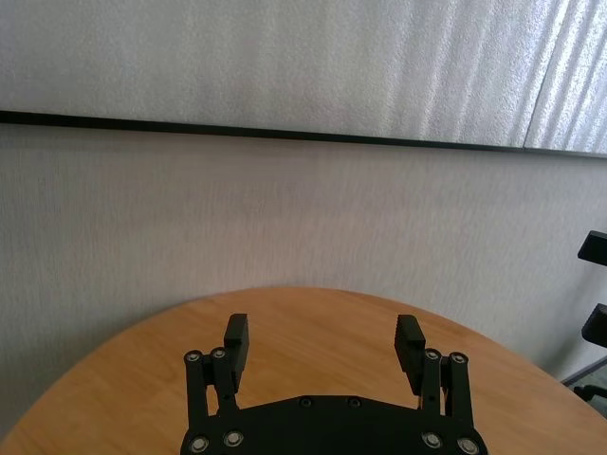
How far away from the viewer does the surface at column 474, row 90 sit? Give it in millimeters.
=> Maybe 652 millimeters.
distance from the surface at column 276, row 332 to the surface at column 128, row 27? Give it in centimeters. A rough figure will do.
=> They're about 39 centimeters apart.
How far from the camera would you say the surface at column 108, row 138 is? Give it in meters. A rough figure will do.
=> 0.42 meters.
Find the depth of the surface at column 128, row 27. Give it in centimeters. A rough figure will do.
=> It's 37 centimeters away.
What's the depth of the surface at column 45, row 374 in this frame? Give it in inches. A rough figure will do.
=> I'd estimate 19 inches.
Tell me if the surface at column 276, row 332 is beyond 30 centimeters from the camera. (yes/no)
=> Yes
